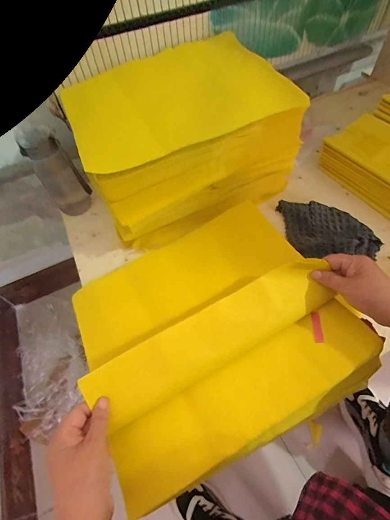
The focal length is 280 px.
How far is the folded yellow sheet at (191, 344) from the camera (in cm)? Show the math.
Endpoints: (85, 401), (324, 263)
Real span ≈ 36.5 cm
Span in the image = √((324 − 85)² + (401 − 263)²) = 276 px
Distance = focal length × real span / span in the image = 280 × 36.5 / 276 = 37.0 cm
